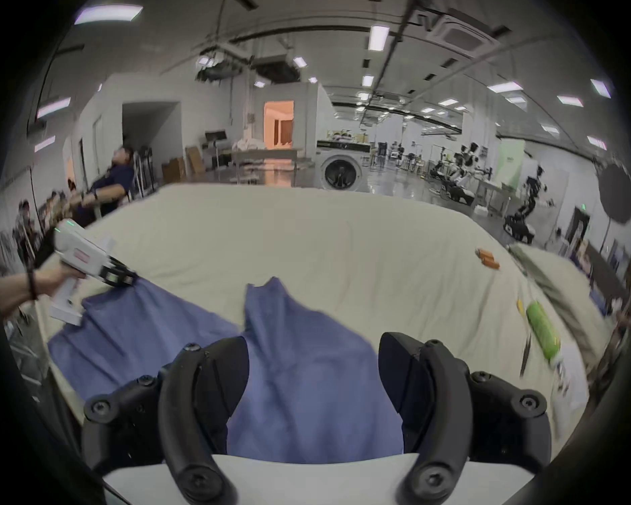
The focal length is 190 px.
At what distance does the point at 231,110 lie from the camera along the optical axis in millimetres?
5087

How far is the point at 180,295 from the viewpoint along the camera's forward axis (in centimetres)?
30.3

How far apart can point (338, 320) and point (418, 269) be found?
0.252 m

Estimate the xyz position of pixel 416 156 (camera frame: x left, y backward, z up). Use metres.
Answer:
(-4.296, -6.717, 4.081)

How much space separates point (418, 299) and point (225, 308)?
0.359 metres

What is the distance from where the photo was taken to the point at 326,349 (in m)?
0.237

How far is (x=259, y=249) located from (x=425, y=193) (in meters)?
4.802

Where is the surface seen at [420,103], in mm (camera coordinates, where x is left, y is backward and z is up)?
(-4480, -5667, 6365)

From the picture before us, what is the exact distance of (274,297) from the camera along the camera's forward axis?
12.48 inches

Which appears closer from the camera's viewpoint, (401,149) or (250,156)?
(250,156)

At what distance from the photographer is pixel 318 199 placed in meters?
0.798

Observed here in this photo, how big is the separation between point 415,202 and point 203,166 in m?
6.074

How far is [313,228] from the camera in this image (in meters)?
0.559

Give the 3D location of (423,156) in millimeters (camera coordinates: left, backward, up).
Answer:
(-4579, -6631, 4106)

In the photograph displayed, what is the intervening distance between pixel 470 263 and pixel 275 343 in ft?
1.868

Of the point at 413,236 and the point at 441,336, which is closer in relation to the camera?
the point at 441,336

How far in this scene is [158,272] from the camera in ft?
1.133

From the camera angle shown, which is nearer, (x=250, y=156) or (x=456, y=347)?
(x=456, y=347)

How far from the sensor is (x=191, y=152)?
432.6cm

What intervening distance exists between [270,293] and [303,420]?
21.0 cm

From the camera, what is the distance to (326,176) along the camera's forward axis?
2062mm

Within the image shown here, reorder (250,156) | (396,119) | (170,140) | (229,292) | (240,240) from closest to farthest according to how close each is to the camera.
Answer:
(229,292), (240,240), (250,156), (170,140), (396,119)

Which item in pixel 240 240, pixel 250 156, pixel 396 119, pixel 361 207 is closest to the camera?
pixel 240 240
